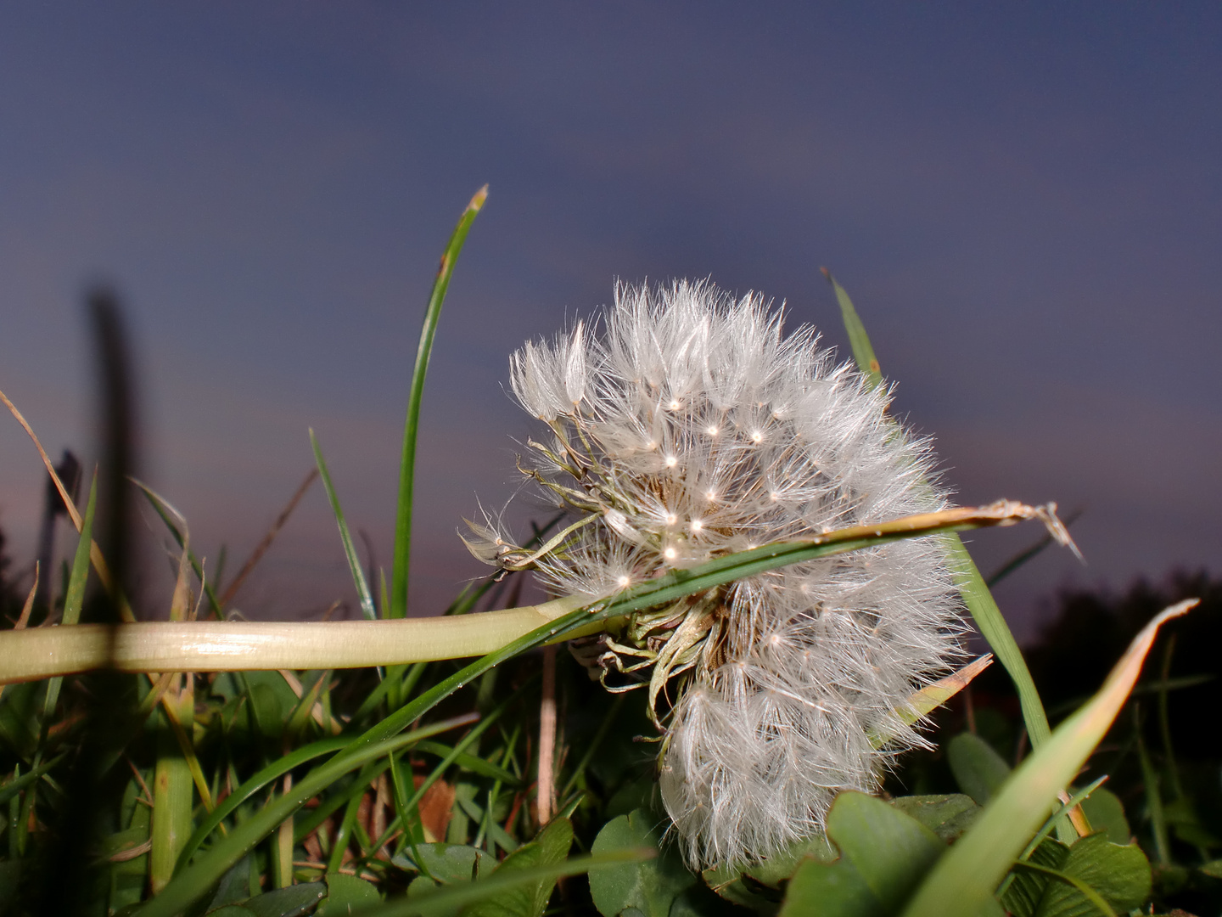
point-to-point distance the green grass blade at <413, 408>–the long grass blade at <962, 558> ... 4 cm
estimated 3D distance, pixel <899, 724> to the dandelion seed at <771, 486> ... 2 cm
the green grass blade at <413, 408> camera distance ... 7 cm
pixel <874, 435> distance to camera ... 7 cm
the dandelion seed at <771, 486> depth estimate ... 6 cm
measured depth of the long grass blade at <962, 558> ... 7 cm
